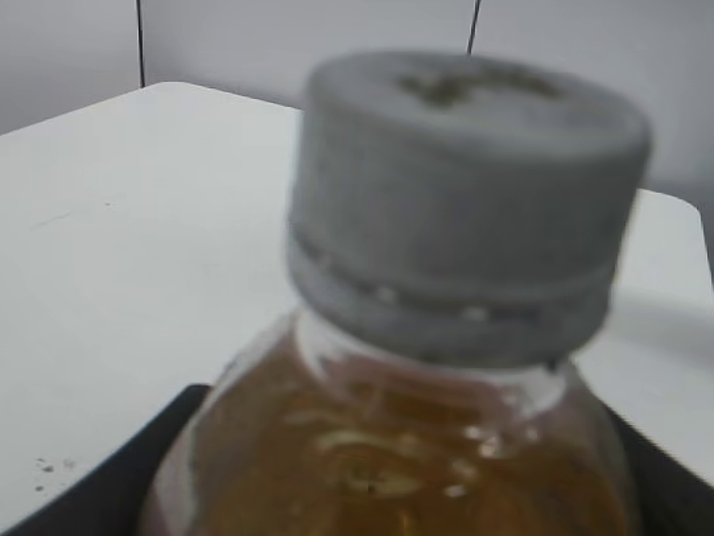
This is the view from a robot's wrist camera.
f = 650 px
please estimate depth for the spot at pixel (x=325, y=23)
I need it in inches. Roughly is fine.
24in
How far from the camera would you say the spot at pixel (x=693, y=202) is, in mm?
564mm
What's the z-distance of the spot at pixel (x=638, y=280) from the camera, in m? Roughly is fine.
0.43m
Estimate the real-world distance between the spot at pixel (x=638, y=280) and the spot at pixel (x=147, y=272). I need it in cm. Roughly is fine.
31cm
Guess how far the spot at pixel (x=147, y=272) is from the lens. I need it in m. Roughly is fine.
0.38m
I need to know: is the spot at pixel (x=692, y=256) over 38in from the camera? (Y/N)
N
